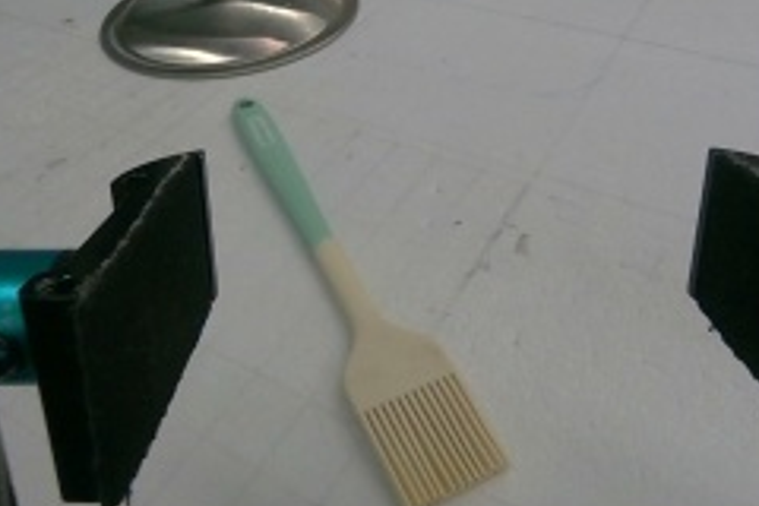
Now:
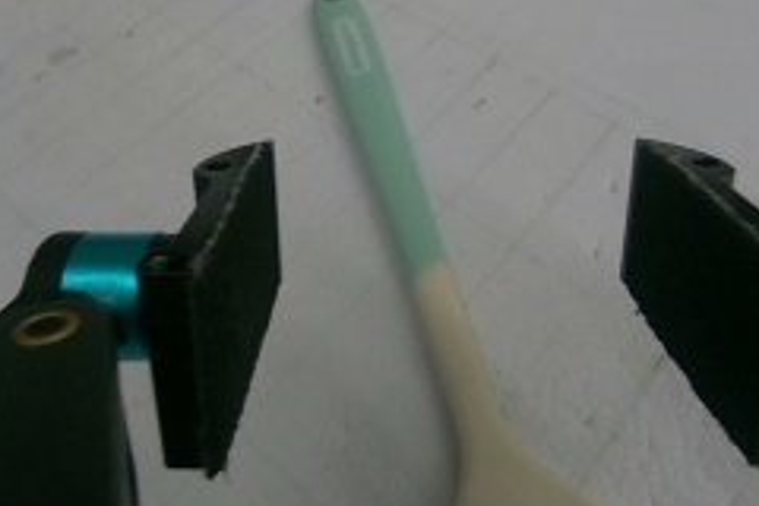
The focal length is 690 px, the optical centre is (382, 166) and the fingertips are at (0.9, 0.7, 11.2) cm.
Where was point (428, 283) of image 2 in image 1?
[323, 251]
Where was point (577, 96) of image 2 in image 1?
[412, 145]
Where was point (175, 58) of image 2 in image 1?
[138, 155]
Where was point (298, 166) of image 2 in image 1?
[232, 205]
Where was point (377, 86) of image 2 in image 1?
[281, 152]
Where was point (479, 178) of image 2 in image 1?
[353, 196]
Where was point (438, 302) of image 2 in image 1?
[332, 261]
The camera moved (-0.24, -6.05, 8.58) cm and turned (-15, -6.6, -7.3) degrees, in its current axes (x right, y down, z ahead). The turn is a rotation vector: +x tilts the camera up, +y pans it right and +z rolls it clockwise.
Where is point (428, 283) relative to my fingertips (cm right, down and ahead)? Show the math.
Match in image 1: (323, 251)
Lens distortion: small
With the camera's turn undone = (323, 251) rotated by (15, 6.6, 7.3) degrees = (404, 66)
Parallax in y = 66 - 283 = -217 px
Pixels from centre = 66 - 166 = -100 px
Depth = (focal length · move down - pixels from centre · move ahead) / parallax = (690 · (-6.05) - (-100) · 8.58) / (-217) = (-4174.5 - (-858)) / (-217) = -3316.5 / (-217) = 15.3 cm
Right of the camera = (x - centre x) · depth / focal length = (428 - 382) · 15.3 / 690 = 1.0 cm
Down from the camera = (y - centre y) · depth / focal length = (283 - 166) · 15.3 / 690 = 2.6 cm
Offset = (right, down, depth) - fingertips = (1.0, 2.6, 15.3) - (0.9, 0.7, 11.2) = (0.1, 1.9, 4.1) cm
Between the fingers? no
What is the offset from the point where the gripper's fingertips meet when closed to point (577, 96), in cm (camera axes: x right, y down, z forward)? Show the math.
Match in image 1: (412, 145)
Lens distortion: small
With the camera's turn undone = (412, 145) rotated by (15, 6.6, 7.3) degrees = (510, -33)
Parallax in y = -33 - 96 = -129 px
Pixels from centre = -33 - 166 = -199 px
Depth = (focal length · move down - pixels from centre · move ahead) / parallax = (690 · (-6.05) - (-199) · 8.58) / (-129) = (-4174.5 - (-1707.42)) / (-129) = -2467.08 / (-129) = 19.1 cm
Right of the camera = (x - centre x) · depth / focal length = (577 - 382) · 19.1 / 690 = 5.4 cm
Down from the camera = (y - centre y) · depth / focal length = (96 - 166) · 19.1 / 690 = -1.9 cm
Offset = (right, down, depth) - fingertips = (5.4, -1.9, 19.1) - (0.9, 0.7, 11.2) = (4.5, -2.6, 7.9) cm
Between the fingers? no
